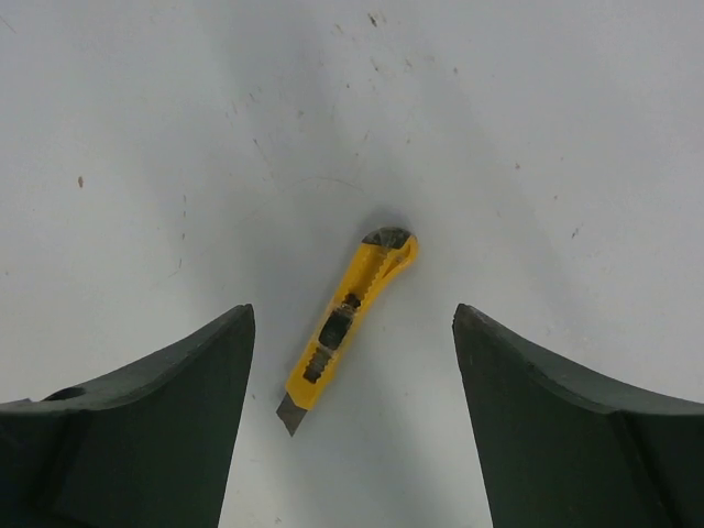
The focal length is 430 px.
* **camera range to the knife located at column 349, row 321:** 258 millimetres
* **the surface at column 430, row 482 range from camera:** 259 millimetres
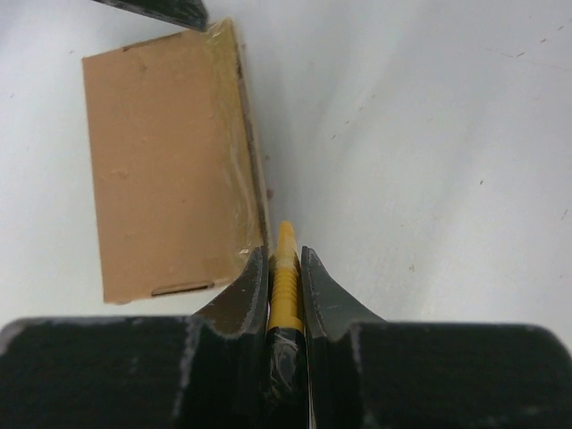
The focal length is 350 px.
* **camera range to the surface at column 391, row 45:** 283 millimetres
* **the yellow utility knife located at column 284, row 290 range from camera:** 111 millimetres
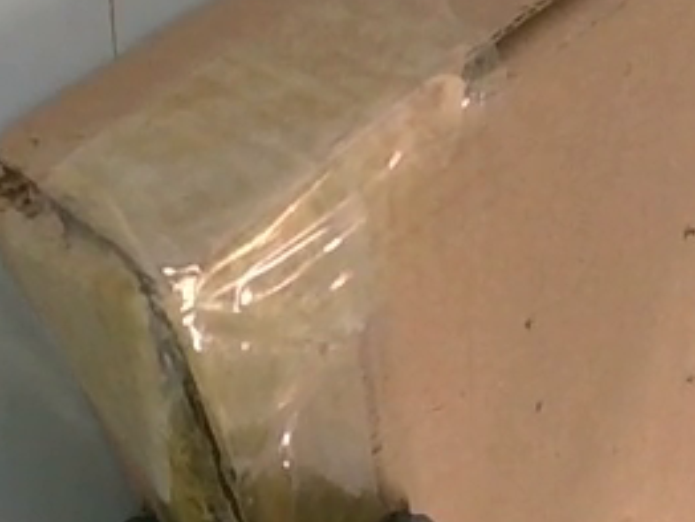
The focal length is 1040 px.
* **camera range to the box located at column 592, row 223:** 139 millimetres
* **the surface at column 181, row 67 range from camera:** 106 millimetres
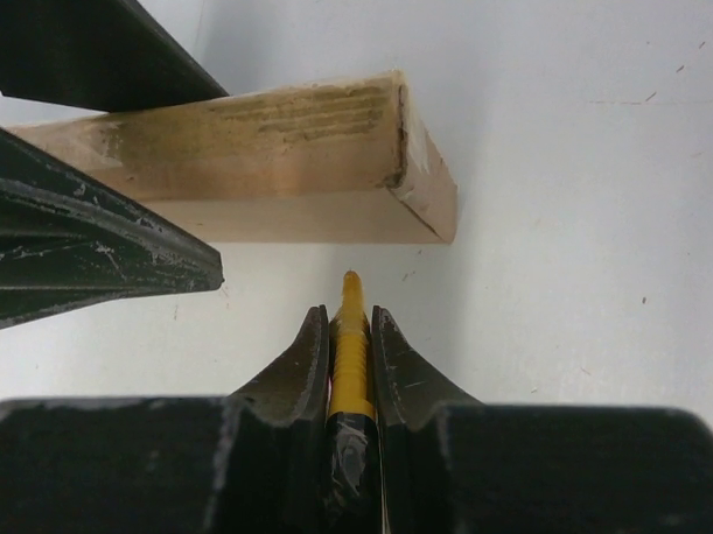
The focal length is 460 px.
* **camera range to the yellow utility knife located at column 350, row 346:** 118 millimetres
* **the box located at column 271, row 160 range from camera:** 151 millimetres
